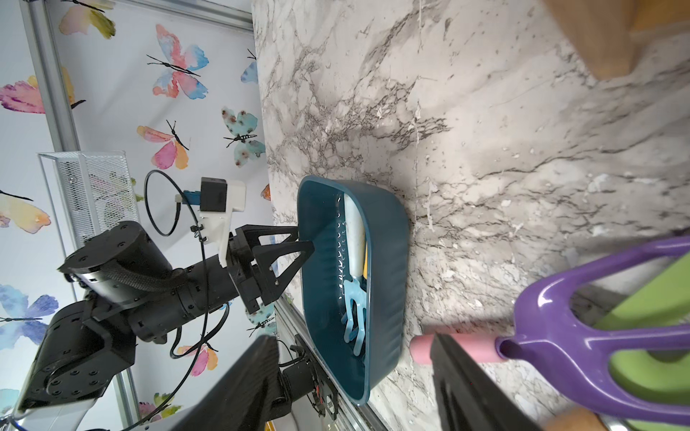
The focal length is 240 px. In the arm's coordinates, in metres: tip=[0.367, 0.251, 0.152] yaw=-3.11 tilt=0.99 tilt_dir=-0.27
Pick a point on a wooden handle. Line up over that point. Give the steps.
Wooden handle: pixel (583, 416)
Going straight down, the gripper lands at: (519, 265)
Error right in the image ≈ 0.048 m
Error up in the image ≈ -0.074 m
Image right, in the arm's axes = (cos(yaw), sin(yaw)) = (cos(-3.11), sin(-3.11)) = (-1.000, -0.032)
Image up, in the arm's axes = (-sin(yaw), cos(yaw)) = (0.032, -1.000)
Move = error right × image right + error up × image up = 0.048 × (-1.000, -0.032) + (-0.074) × (0.032, -1.000) = (-0.050, 0.072) m
New position = tip + move = (0.367, 0.251) + (-0.050, 0.072) = (0.317, 0.323) m
Length of the move = √((-0.050)² + 0.072²) = 0.088 m
Lined up to begin with (within 0.02 m)? 0.088 ≥ 0.02, so no
